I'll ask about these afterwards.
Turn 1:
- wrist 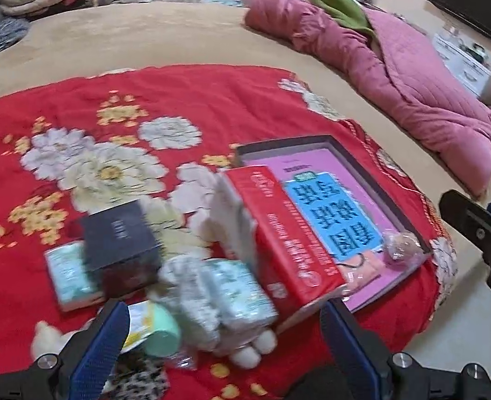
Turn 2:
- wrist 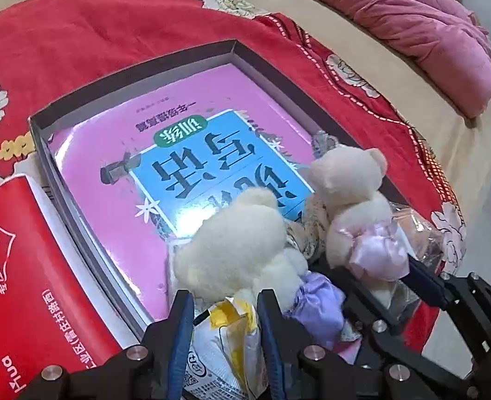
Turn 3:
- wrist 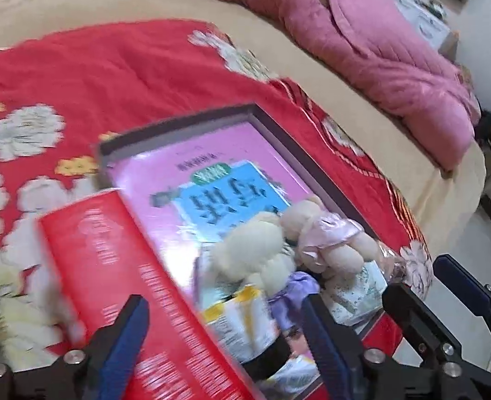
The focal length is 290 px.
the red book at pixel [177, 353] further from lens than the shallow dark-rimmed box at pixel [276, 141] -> No
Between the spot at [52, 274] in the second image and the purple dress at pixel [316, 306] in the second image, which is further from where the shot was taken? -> The purple dress at pixel [316, 306] in the second image
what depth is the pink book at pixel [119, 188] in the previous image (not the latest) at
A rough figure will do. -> 196 mm
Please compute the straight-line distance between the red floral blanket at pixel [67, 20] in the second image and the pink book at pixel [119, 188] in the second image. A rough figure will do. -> 310 mm
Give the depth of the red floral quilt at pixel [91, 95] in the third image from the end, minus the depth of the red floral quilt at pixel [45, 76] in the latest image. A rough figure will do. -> 188 mm
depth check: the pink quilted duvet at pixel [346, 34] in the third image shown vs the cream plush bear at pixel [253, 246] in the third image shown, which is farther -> The pink quilted duvet
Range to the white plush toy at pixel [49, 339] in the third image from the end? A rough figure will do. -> 203 mm
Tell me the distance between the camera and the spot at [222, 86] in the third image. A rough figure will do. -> 417 mm
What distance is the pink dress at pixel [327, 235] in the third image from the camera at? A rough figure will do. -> 225 mm
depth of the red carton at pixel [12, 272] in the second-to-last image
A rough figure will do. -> 83 mm
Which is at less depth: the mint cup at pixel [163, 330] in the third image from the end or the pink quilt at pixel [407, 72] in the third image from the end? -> The mint cup
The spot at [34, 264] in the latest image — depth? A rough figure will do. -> 196 mm
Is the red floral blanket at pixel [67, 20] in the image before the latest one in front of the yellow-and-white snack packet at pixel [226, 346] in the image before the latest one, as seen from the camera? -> No
